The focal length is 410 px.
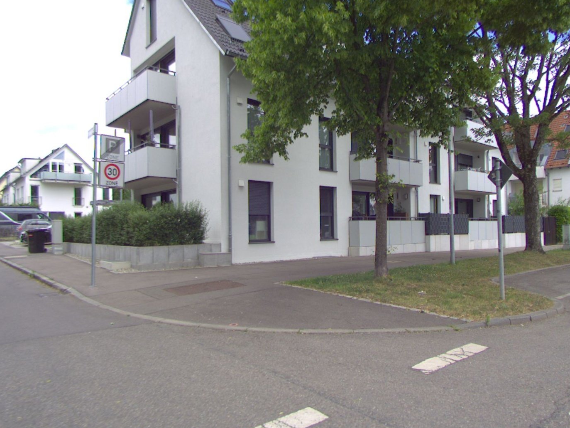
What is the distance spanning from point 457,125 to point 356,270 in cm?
1568

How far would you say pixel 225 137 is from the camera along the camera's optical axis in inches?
552

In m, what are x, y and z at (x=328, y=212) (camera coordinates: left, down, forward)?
(-1.85, -0.04, 17.57)

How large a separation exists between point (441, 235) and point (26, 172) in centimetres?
4343

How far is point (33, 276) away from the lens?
455 inches

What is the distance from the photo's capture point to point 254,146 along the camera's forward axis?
32.6ft

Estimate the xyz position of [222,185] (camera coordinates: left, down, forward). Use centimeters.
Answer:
(212, -93, 1393)

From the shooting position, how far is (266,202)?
50.3 ft

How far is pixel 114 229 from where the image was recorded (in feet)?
44.6

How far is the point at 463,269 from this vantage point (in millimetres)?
12558

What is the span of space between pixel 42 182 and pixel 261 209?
4050cm

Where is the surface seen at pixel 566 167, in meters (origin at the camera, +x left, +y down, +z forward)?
(-24.75, -3.90, 36.64)

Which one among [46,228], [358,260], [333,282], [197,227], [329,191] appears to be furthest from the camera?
[46,228]

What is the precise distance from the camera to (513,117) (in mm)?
14202

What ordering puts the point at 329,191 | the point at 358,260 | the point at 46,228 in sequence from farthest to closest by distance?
the point at 46,228, the point at 329,191, the point at 358,260

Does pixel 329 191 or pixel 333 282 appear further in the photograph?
pixel 329 191

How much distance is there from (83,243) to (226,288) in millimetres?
10007

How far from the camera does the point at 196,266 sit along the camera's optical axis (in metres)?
12.6

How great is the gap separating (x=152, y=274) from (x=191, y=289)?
8.16ft

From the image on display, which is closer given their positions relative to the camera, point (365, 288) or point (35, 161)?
point (365, 288)

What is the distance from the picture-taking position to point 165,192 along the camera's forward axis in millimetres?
18449

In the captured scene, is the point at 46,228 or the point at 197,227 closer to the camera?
the point at 197,227

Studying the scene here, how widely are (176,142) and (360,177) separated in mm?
7836
